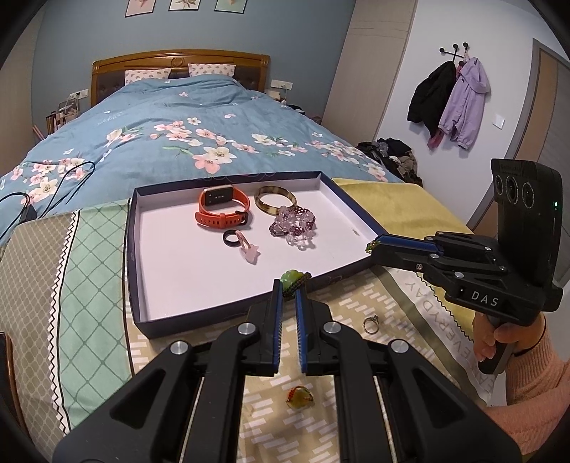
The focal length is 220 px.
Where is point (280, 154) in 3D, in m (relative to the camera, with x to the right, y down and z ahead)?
(-0.023, -0.253, 0.705)

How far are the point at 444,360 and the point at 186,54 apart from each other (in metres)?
2.43

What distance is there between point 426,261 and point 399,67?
7.255 ft

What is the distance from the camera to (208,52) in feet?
4.82

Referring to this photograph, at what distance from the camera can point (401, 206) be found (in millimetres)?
424

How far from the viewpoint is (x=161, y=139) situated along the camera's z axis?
0.51m

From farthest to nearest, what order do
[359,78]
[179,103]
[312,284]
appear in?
[359,78] > [179,103] > [312,284]

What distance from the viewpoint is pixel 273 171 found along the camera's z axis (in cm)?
55.4

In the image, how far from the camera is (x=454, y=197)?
4.242 ft

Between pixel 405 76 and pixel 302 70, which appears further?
pixel 302 70

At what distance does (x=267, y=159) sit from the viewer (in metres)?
0.61

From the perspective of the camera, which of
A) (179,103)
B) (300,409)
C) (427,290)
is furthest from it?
(179,103)

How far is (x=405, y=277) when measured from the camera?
26.3cm

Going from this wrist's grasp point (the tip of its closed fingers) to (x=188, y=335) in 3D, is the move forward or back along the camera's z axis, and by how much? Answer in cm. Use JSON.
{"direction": "forward", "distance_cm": 2.3}

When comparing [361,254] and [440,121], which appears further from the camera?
[440,121]

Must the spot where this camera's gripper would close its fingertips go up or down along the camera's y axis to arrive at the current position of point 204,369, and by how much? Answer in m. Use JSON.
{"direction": "down", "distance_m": 0.017}

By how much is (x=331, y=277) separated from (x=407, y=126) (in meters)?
1.93

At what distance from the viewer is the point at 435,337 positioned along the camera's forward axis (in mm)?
194

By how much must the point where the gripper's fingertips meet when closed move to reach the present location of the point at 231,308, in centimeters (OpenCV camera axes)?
(-4.4, 2.7, 2.9)

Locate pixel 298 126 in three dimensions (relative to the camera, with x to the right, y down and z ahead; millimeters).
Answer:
(55, -549, 1081)

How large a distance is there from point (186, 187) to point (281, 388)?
259mm

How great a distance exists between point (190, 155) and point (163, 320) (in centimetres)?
46.5

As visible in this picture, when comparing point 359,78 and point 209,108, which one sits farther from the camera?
point 359,78

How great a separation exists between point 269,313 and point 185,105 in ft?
4.34

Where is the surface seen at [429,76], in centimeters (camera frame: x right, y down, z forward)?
(111.6, -120.6, 112.4)

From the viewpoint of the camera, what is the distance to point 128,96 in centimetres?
108.5

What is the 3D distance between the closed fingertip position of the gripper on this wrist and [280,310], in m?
0.04
